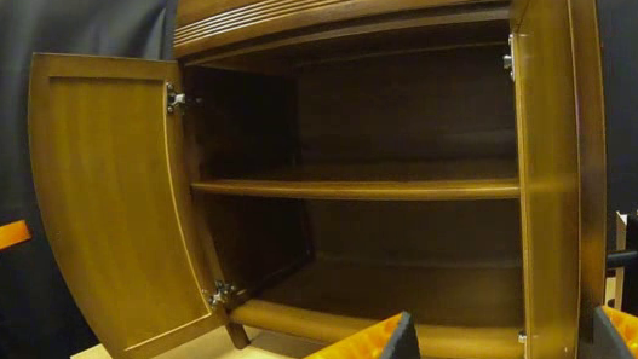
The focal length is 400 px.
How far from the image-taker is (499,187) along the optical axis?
0.404 metres

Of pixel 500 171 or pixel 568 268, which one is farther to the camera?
pixel 500 171

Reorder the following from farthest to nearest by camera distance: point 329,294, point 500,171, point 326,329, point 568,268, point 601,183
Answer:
point 329,294 → point 326,329 → point 500,171 → point 568,268 → point 601,183

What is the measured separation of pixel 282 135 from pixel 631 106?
0.892m

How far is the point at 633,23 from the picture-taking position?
65.1 cm

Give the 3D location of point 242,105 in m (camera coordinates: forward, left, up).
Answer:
(0.857, 0.181, 0.175)

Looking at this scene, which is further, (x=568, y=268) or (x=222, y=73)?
(x=222, y=73)

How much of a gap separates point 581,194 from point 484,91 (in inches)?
27.80

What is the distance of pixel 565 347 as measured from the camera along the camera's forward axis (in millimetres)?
150

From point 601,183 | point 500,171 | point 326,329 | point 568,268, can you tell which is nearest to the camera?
point 601,183

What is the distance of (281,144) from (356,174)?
0.380 m

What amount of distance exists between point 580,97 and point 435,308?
0.656 meters

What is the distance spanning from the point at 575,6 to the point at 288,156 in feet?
3.004

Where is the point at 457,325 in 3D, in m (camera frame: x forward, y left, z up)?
(0.596, -0.209, -0.291)

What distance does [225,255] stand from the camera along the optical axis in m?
0.794

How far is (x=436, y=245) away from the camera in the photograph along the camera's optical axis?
0.873m

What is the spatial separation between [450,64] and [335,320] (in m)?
0.647

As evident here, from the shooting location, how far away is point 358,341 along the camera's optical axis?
0.138 metres

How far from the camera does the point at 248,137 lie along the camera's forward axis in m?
0.876

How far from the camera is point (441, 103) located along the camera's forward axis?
0.799m

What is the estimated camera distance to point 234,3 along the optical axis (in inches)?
22.51

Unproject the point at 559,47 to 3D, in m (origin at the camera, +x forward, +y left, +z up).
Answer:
(0.130, -0.098, 0.064)

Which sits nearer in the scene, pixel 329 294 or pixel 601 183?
pixel 601 183
